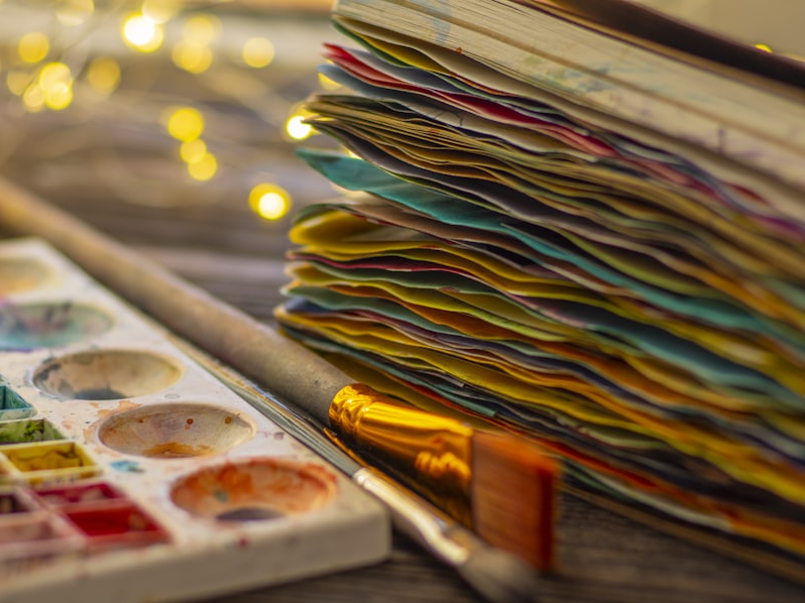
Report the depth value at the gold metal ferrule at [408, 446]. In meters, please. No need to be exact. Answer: It's about 0.32m away.
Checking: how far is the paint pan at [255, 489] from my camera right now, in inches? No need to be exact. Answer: Around 13in.
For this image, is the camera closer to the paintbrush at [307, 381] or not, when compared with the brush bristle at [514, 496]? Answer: no
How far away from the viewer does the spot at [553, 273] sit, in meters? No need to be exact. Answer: The depth is 0.32m.
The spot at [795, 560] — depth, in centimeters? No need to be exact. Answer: 30cm, roughly.
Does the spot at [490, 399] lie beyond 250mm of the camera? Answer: yes
